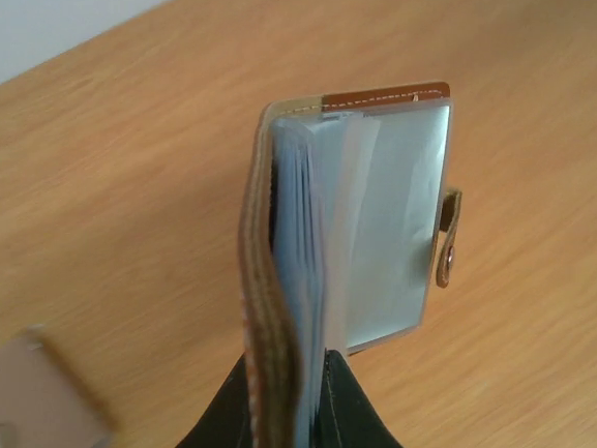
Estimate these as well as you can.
1. How far off is the card holder seen at 375,222 from whoever took this picture?
a. 63.0 cm b. 13.2 cm c. 22.2 cm d. 37.4 cm
b
2. nearer the camera? the point at 332,48 or the point at 328,191
a. the point at 328,191 b. the point at 332,48
a
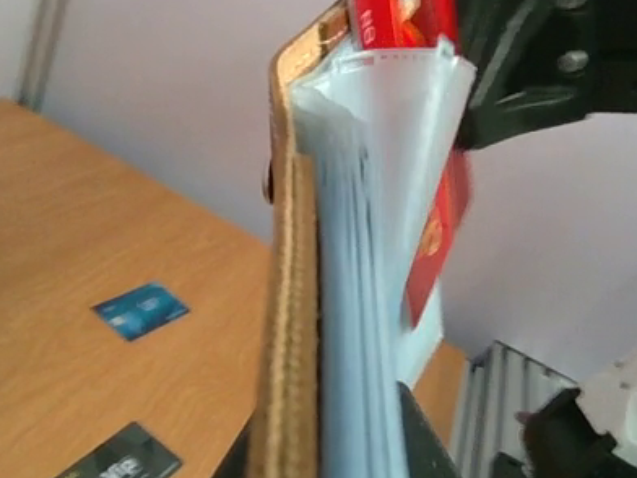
3. How far off is the point at 324,408 from whoever took this picture?
a. 3.6 cm b. 7.0 cm
b
4. nearer the camera? the point at 33,275 or the point at 192,238
a. the point at 33,275 b. the point at 192,238
a
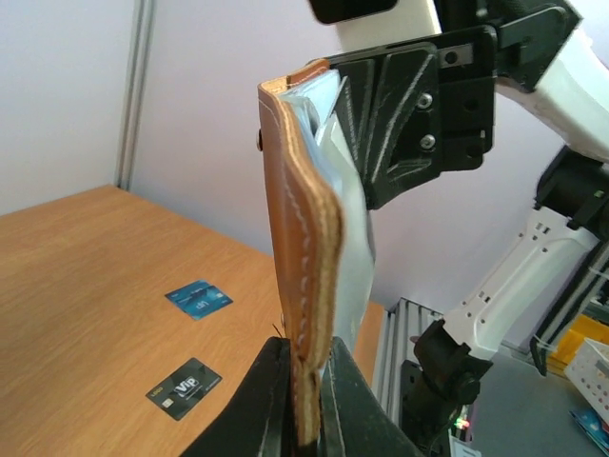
5. How far off is the blue card seen at 198,298 from whoever took this picture?
a. 62.5 cm b. 13.8 cm c. 29.4 cm d. 132.9 cm
a
6. nearer the camera? the point at 166,286 or the point at 237,14
a. the point at 166,286 b. the point at 237,14
a
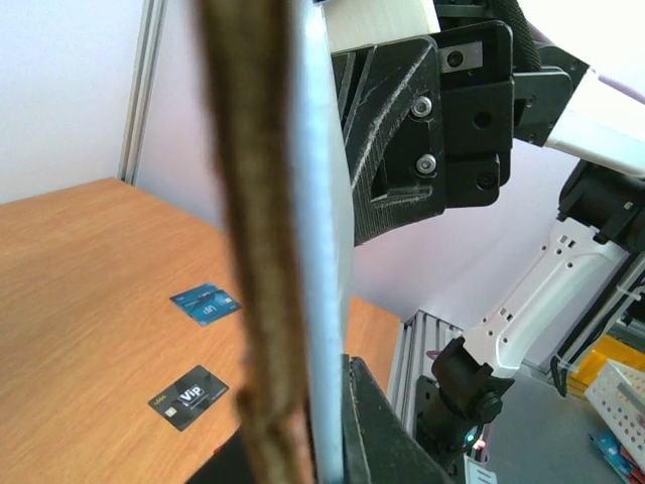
7. How far off is the point at 87,269 from whoever took this picture?
a. 30.4 cm b. 8.0 cm c. 15.7 cm d. 59.2 cm
d
8. nearer the camera? the point at 123,59 or the blue card seen at 206,301
a. the blue card seen at 206,301 b. the point at 123,59
a
